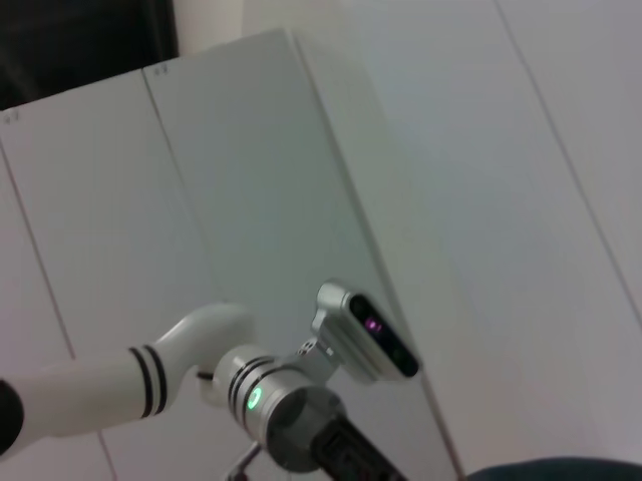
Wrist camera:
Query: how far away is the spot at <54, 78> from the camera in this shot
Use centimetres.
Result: 284.3 centimetres
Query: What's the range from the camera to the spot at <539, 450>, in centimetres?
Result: 95.4 centimetres
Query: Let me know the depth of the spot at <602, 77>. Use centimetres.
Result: 55.7 centimetres
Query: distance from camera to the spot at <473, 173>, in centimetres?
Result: 80.9 centimetres
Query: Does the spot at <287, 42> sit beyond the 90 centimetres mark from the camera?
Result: yes
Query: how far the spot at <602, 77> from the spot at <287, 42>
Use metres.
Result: 0.913 metres
